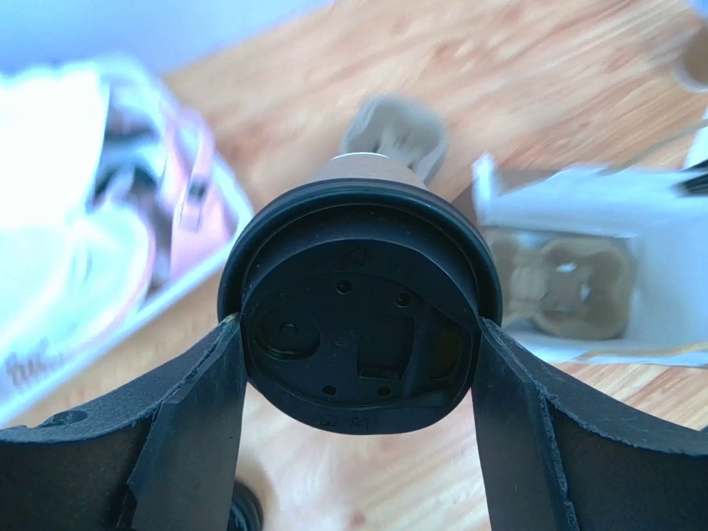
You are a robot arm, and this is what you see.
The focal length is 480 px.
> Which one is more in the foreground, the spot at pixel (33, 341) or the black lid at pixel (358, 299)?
The black lid at pixel (358, 299)
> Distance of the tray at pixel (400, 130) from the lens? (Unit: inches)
About 21.4 in
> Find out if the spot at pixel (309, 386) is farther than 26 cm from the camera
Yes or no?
No
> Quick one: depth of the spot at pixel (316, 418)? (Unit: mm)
About 145 mm
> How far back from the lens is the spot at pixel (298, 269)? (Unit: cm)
About 12.6 cm
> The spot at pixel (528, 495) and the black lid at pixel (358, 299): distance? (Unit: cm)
About 6.2 cm
